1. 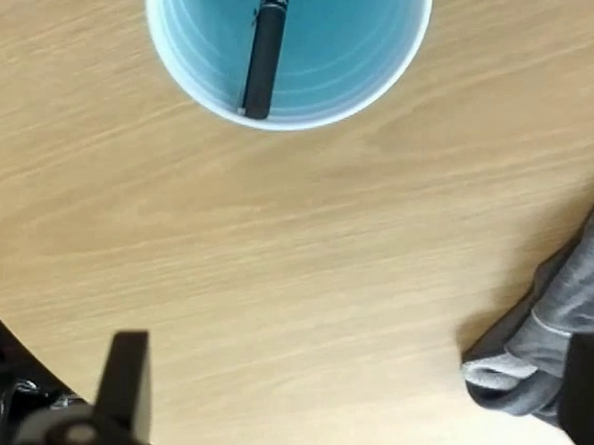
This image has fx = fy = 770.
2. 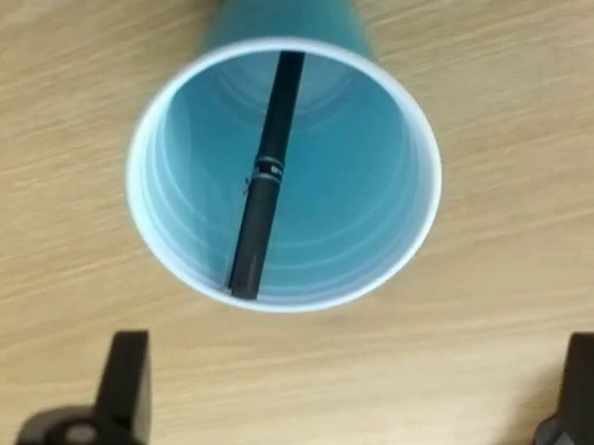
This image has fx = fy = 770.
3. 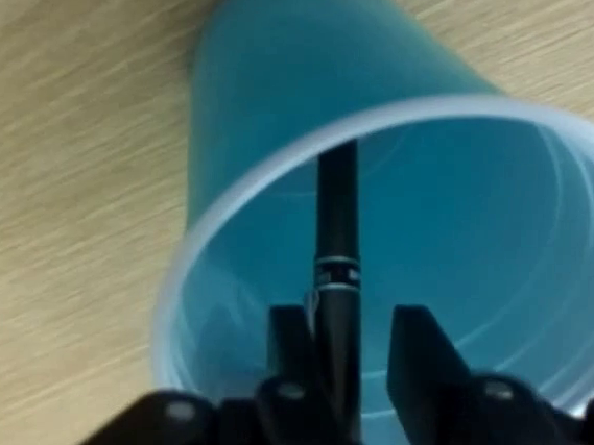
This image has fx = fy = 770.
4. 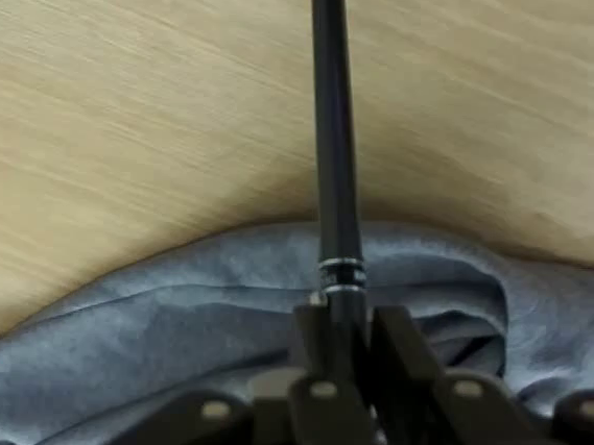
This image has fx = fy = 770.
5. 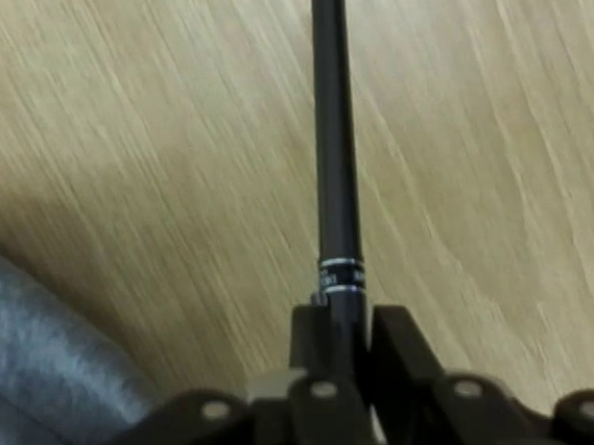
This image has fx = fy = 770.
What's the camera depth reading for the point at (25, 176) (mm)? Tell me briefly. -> Around 266 mm.
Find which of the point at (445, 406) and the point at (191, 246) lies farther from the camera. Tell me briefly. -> The point at (191, 246) is the more distant one.
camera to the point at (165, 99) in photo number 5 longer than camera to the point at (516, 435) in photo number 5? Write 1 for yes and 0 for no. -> 1
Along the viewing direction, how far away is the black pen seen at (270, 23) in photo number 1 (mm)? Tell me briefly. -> Maybe 295 mm.
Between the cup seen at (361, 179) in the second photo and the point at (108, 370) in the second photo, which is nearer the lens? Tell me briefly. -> The point at (108, 370) in the second photo, it seems.
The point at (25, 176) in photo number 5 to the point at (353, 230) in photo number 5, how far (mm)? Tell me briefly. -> The distance is about 141 mm.
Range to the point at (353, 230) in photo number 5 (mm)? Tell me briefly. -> Roughly 180 mm.
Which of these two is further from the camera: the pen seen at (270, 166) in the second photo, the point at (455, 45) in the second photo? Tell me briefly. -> It's the point at (455, 45) in the second photo.
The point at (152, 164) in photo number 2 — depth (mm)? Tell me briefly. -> The point at (152, 164) in photo number 2 sits about 242 mm away.
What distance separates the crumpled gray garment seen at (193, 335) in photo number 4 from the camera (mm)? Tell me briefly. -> 461 mm or so.
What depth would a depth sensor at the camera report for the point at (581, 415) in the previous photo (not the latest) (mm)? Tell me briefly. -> About 122 mm.
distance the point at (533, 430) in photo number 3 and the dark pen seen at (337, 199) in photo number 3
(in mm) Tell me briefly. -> Estimated: 74 mm.
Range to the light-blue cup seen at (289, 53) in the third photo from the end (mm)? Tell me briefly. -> The depth is 161 mm.
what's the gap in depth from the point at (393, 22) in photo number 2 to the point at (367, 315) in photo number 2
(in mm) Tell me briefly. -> The point at (367, 315) in photo number 2 sits 94 mm further back.
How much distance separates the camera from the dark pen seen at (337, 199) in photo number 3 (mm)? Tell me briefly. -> Roughly 176 mm.
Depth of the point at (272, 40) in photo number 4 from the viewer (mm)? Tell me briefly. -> It's about 391 mm away.
